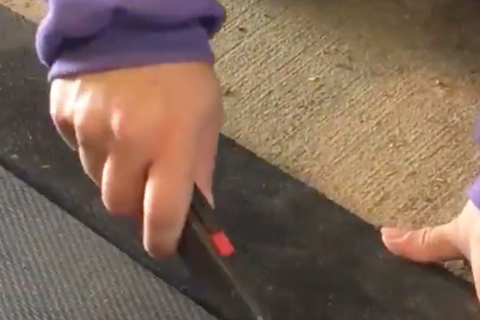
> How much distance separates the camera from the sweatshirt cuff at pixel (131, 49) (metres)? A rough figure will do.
It's about 0.86 metres away.
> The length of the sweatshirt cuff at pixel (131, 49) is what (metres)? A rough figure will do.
Somewhere around 0.09 metres.
